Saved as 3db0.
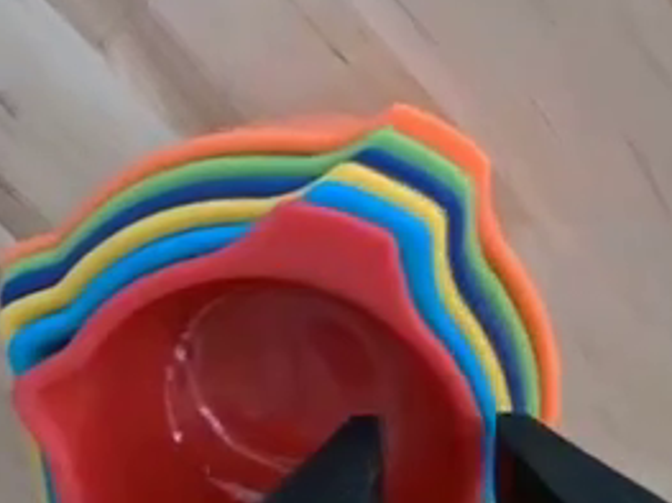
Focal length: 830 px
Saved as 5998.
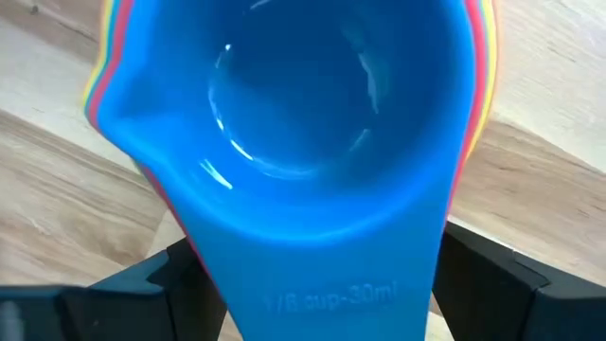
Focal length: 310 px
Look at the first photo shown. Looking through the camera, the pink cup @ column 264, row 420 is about 13.2 cm away.
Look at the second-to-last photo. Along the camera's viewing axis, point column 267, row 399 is 13.1 cm out.
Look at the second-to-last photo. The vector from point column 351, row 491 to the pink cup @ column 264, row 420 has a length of 5.5 cm.
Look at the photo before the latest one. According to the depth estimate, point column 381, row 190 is 10.6 cm from the camera.
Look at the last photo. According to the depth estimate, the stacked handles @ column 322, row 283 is 6.2 cm from the camera.
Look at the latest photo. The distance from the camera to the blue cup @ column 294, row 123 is 10.9 cm.
